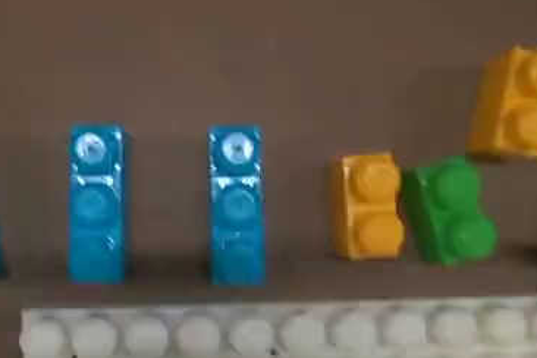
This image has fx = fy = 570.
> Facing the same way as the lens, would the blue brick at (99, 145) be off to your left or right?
left
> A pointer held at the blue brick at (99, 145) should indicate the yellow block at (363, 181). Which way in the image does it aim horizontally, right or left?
right
